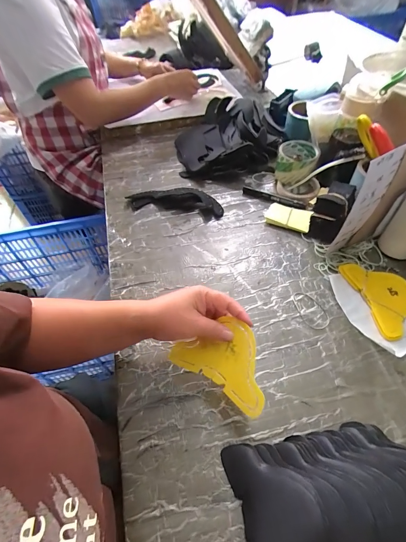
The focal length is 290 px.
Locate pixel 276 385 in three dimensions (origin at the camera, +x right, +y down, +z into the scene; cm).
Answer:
(10.3, 15.9, 40.1)

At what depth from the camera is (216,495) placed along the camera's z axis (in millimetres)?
326

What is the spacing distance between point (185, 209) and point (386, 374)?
468 millimetres

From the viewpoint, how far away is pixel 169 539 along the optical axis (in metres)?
0.30

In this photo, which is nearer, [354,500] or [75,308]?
[354,500]

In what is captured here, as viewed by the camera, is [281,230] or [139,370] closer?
[139,370]

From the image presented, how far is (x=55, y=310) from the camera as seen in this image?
0.37m

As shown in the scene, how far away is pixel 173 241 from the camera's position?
1.894 ft

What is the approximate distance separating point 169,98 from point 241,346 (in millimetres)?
824

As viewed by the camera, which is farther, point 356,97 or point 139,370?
point 356,97

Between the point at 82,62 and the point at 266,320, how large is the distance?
701mm

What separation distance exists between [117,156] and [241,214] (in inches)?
14.86

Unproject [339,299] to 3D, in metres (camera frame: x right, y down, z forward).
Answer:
(0.231, 0.047, 0.486)

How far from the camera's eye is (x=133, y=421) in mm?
376

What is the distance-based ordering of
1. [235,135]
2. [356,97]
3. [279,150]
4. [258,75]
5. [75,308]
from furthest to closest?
[258,75] → [235,135] → [279,150] → [356,97] → [75,308]

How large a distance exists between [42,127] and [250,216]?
67.2 centimetres

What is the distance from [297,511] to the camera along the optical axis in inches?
11.77

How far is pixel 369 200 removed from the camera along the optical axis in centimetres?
43.7

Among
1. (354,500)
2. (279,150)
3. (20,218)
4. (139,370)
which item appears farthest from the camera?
(20,218)

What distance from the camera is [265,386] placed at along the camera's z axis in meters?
0.40

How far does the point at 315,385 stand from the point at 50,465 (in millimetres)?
329

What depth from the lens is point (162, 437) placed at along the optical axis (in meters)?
0.36

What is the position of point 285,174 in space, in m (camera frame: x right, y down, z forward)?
(0.184, -0.215, 0.642)
